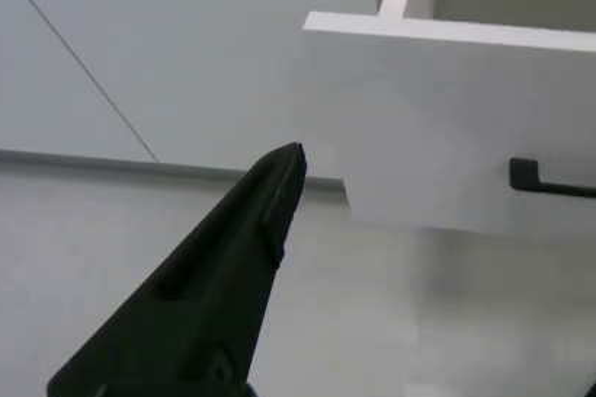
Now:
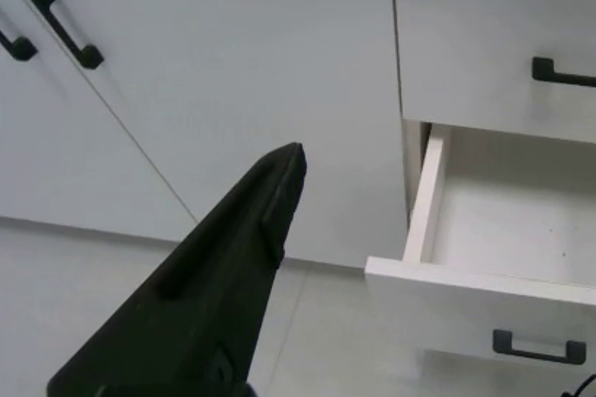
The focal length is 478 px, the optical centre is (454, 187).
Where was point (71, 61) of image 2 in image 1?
out of view
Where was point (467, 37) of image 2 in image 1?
out of view
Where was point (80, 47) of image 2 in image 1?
out of view
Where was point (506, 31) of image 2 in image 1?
out of view
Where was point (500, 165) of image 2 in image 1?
[505, 11]
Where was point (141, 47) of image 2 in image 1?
out of view
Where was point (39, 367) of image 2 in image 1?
out of view
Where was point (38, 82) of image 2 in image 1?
out of view
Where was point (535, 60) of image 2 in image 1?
out of view
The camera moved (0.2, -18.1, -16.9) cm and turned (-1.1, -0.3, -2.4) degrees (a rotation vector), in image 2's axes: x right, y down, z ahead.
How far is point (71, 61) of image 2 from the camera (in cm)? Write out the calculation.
Same point in image 1: out of view, so can't triangulate
Depth by eye: about 54.8 cm
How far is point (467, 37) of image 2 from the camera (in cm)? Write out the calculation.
Same point in image 1: out of view, so can't triangulate
Depth by eye: about 44.6 cm
